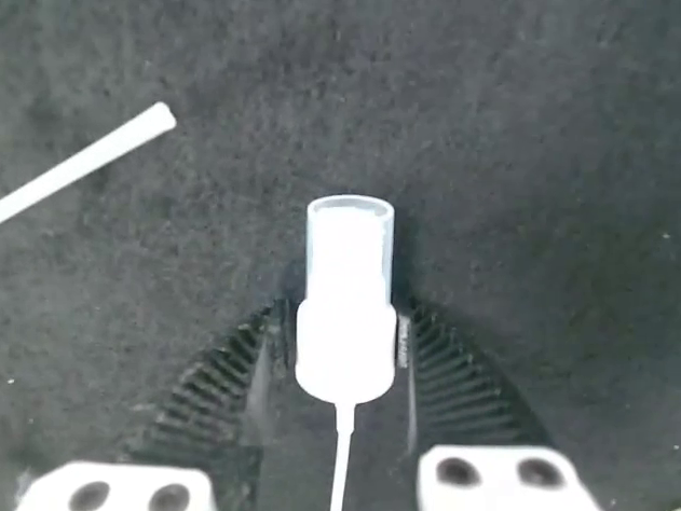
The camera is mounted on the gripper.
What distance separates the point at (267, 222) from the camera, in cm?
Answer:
about 10.8 cm
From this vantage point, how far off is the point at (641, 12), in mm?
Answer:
about 87 mm
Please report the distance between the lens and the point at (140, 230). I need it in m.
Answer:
about 0.110 m
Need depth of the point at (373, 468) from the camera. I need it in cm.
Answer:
about 14.3 cm
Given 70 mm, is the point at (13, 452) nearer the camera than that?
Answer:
no
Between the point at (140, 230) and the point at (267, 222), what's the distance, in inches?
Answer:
about 1.1 in
